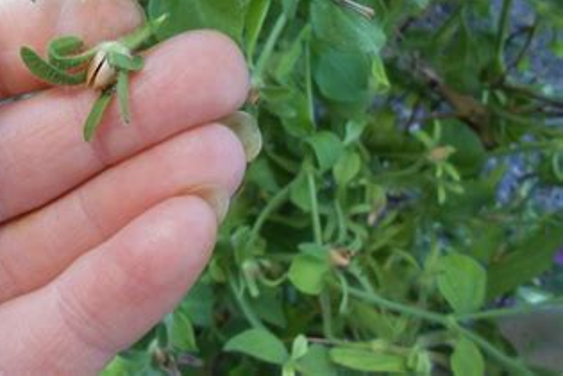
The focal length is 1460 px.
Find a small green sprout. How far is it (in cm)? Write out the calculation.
Location: (93, 68)
Opposite edges: (31, 72), (142, 67)
Size in the image = sqrt((142 - 31)^2 + (72 - 67)^2) = 111 px
Physical size: about 2.4 cm
Depth = focal length * physical size / size in the image = 1460 * 2.4 / 111 = 31.6 cm
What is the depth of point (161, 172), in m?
0.33
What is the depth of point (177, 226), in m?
0.32
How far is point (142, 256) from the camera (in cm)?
32.4
